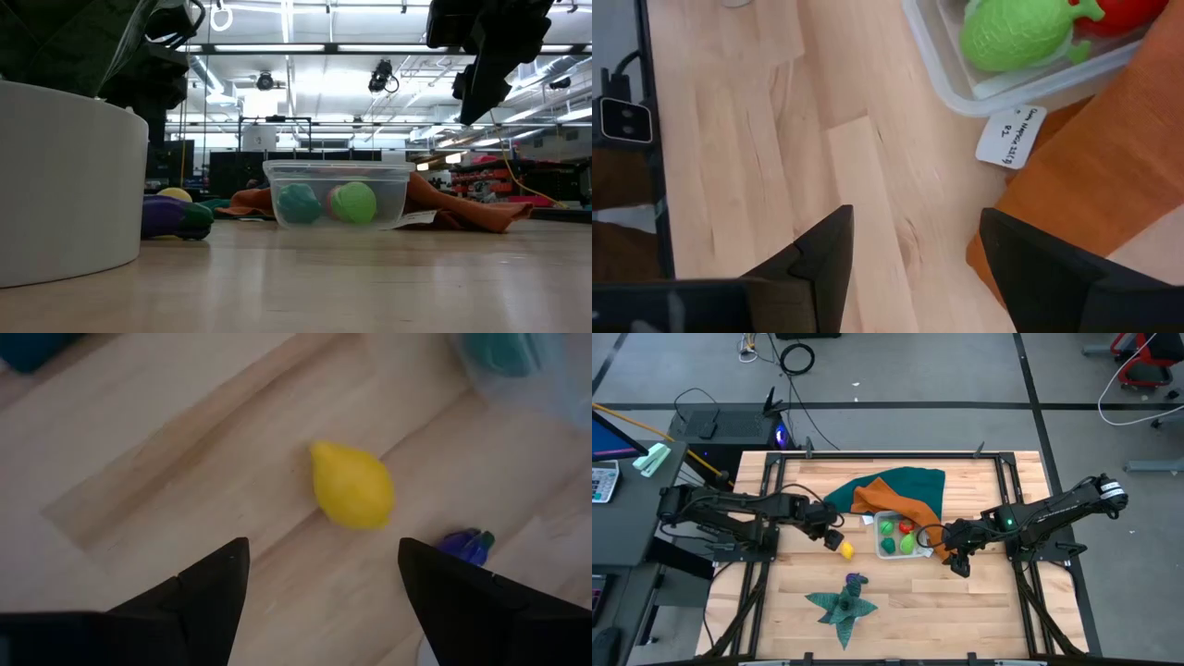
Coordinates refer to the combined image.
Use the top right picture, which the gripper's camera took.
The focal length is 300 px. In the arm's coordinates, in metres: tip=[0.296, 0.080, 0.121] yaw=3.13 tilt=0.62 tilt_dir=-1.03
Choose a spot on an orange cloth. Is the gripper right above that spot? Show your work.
Orange cloth: at (1091, 166)
Spot straight below the gripper: (958, 219)
Error right in the image: about 0.078 m
Error up in the image: about 0.028 m
Image right, in the arm's axes = (cos(yaw), sin(yaw)) = (cos(3.13), sin(3.13)) = (-1.000, 0.012)
Image up, in the arm's axes = (-sin(yaw), cos(yaw)) = (-0.012, -1.000)
Move = error right * image right + error up * image up = 0.078 * (-1.000, 0.012) + 0.028 * (-0.012, -1.000) = (-0.078, -0.027) m
Target = tip + move = (0.296, 0.080) + (-0.078, -0.027) = (0.218, 0.053) m
Length of the move = sqrt((-0.078)^2 + (-0.027)^2) = 0.083 m
Lined up (within 0.02 m)? 0.083 >= 0.02, so no
